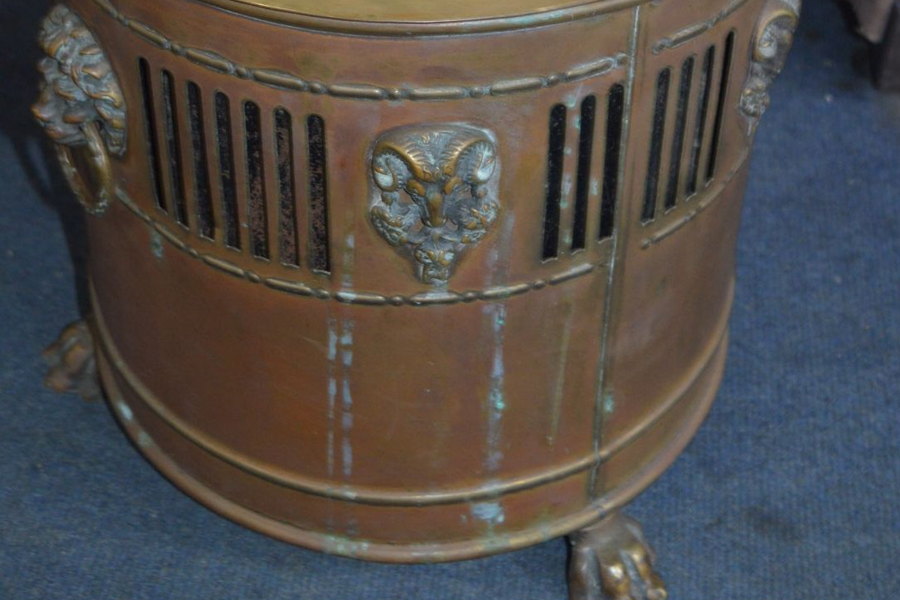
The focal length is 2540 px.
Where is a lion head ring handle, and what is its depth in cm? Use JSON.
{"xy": [80, 107], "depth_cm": 113.4}
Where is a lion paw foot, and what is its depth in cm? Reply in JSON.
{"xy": [613, 569], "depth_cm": 126.7}
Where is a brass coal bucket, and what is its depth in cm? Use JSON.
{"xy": [413, 56], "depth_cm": 104.4}
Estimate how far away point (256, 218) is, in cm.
112.5
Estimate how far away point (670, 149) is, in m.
1.14
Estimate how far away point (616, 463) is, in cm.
124.6
